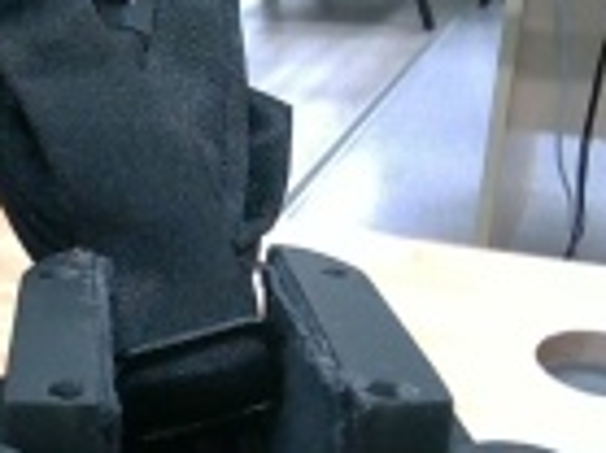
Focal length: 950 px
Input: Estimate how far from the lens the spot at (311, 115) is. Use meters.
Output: 2.485 meters
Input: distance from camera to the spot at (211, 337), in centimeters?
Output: 9.7 centimeters
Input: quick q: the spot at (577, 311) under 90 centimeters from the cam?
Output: yes
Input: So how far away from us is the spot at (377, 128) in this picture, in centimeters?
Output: 239.1 centimeters
